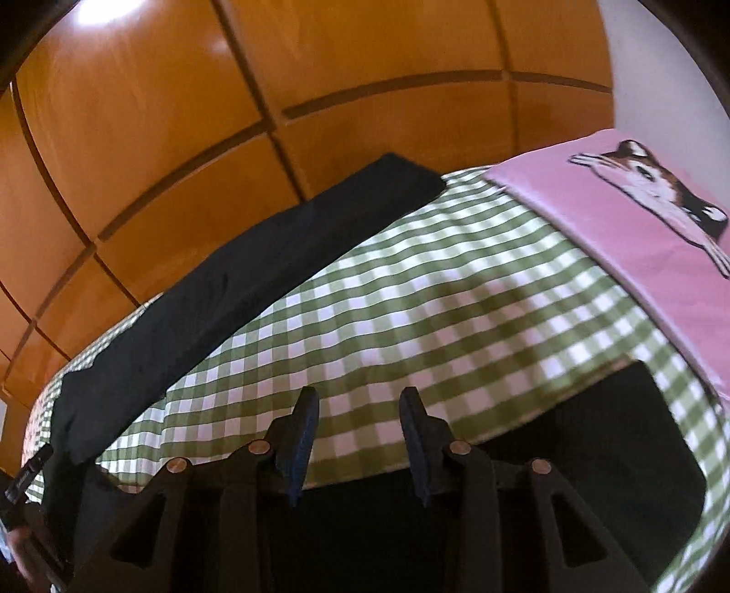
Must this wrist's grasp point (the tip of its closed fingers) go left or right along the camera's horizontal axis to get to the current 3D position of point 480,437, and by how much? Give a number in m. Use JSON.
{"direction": "right", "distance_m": 0.067}

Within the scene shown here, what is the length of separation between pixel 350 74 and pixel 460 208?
0.741ft

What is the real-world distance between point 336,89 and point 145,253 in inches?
14.82

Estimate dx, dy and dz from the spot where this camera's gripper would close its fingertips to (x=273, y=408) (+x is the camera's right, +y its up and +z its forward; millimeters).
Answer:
(-63, -31, 55)

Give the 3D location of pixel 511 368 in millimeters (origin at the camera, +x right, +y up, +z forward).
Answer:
(96, -35, 157)

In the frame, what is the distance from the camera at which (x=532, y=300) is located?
0.18 m

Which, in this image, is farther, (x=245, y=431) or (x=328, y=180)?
(x=328, y=180)

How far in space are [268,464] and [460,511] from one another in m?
0.05

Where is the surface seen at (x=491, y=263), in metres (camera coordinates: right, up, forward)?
(0.114, 0.044, 0.221)

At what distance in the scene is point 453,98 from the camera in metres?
0.30

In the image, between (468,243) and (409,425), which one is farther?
(468,243)

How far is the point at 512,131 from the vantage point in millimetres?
350

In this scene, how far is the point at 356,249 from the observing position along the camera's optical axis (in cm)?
28.6

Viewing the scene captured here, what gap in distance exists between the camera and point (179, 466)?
2.41 inches

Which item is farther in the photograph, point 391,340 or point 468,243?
point 468,243

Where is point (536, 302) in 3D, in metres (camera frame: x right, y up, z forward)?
(0.132, 0.009, 0.179)

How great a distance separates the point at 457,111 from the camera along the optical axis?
1.044ft

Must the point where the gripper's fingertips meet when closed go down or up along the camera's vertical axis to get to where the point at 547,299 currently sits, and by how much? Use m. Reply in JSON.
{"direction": "up", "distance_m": 0.047}

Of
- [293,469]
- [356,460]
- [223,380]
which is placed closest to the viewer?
[293,469]

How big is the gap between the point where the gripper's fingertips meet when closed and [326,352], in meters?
0.08

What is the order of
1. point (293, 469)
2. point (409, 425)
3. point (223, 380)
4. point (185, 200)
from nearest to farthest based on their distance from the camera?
point (293, 469)
point (409, 425)
point (223, 380)
point (185, 200)

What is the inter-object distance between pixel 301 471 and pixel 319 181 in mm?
377

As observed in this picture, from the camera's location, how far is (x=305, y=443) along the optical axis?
0.08 metres

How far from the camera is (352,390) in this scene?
7.03 inches

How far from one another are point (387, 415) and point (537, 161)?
13.26 inches

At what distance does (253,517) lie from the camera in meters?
0.05
